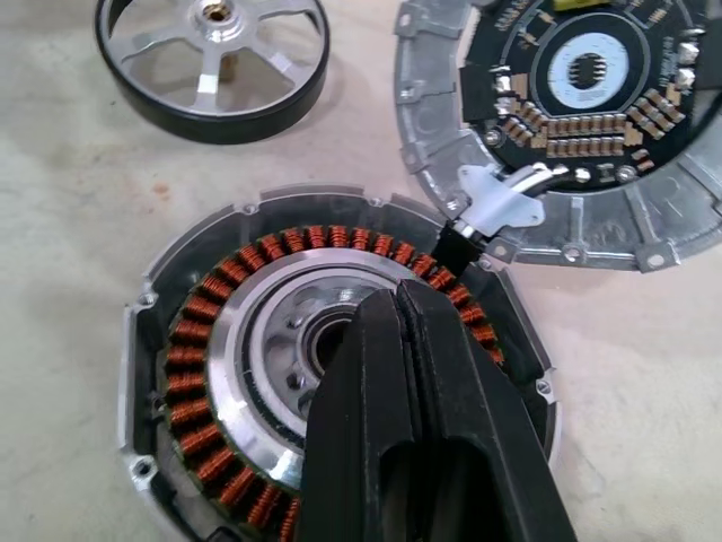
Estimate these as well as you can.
**Question:** How far is the motor housing @ (x=226, y=373) located from pixel (x=466, y=425)? Measure in inches. Number only.
**Answer:** 2.3

**Question:** Pixel (x=201, y=173) or pixel (x=639, y=507): which one is farther away from the camera?
**Answer:** pixel (x=201, y=173)

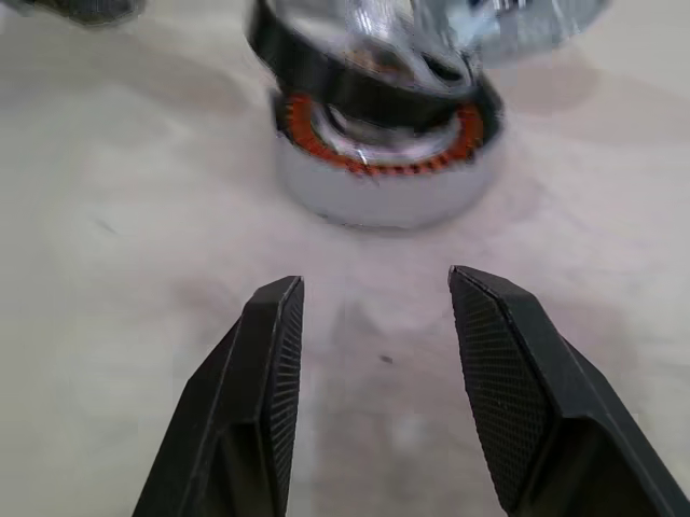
**Question:** How far is pixel (x=323, y=171) located from the copper-wound metal housing @ (x=384, y=167)? Measure in inches. Number only.
**Answer:** 0.9

**Question:** The copper-wound metal housing @ (x=384, y=167) or pixel (x=413, y=404): which one is farther away from the camera?
**Answer:** copper-wound metal housing @ (x=384, y=167)

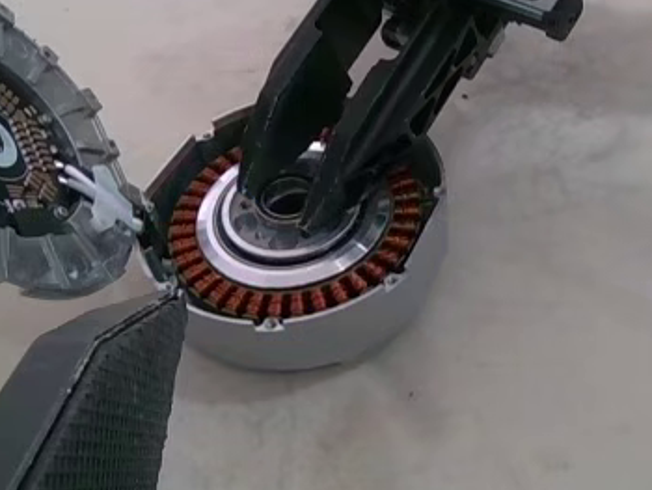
**Question:** How far is pixel (x=189, y=172) located from pixel (x=79, y=202)? Measure in inches. Number only.
**Answer:** 1.7

**Question:** Pixel (x=79, y=202) or pixel (x=598, y=73): which one is farther away from the camera?
**Answer:** pixel (x=598, y=73)

